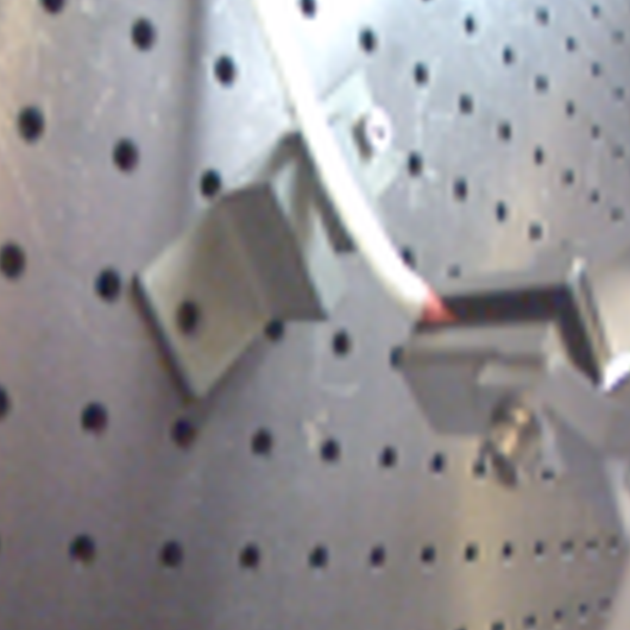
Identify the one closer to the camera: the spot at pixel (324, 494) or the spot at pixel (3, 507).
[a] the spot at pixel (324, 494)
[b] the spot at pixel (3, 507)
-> b
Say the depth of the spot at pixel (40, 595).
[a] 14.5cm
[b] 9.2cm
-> a
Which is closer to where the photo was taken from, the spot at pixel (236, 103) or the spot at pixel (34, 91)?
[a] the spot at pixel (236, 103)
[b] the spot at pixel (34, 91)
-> b
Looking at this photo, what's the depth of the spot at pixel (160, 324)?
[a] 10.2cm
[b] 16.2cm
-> b
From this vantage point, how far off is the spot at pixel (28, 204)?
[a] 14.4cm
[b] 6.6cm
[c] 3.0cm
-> a
